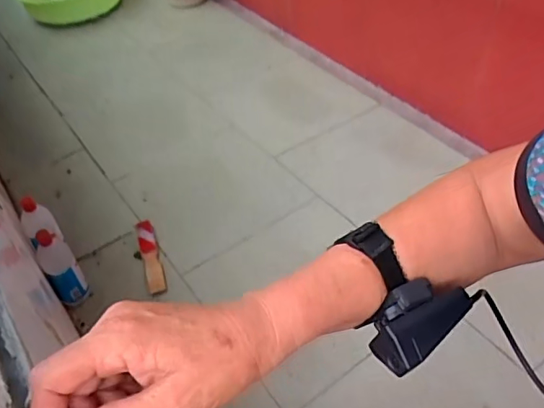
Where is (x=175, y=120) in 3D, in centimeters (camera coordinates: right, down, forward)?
(-29.6, -25.6, 157.6)

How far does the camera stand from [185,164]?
1383mm

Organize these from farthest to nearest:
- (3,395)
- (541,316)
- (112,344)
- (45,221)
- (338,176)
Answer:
1. (338,176)
2. (45,221)
3. (541,316)
4. (3,395)
5. (112,344)

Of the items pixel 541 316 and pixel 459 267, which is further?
pixel 541 316

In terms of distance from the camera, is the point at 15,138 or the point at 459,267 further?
the point at 15,138

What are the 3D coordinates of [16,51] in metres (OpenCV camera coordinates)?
(-1.012, -0.604, 2.032)

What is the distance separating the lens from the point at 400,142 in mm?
1489

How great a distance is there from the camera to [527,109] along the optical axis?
1307 mm

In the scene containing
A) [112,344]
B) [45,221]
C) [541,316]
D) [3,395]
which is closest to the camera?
[112,344]

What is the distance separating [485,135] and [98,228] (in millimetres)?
1045

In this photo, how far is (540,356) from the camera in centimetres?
98.9

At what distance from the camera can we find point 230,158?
1.402m

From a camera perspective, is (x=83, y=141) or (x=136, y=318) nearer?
(x=136, y=318)

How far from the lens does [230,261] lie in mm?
1196

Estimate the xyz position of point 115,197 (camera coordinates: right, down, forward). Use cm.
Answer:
(-41.6, -1.6, 136.7)

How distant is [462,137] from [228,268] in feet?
2.463

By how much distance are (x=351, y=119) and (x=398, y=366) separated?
133.6 centimetres

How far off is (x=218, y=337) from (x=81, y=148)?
1361 millimetres

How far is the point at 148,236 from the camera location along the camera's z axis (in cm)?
121.3

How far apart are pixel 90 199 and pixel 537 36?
116.3cm

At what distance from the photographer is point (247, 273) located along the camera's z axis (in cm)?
117.6

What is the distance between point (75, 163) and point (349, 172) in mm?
784

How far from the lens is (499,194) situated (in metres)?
0.365
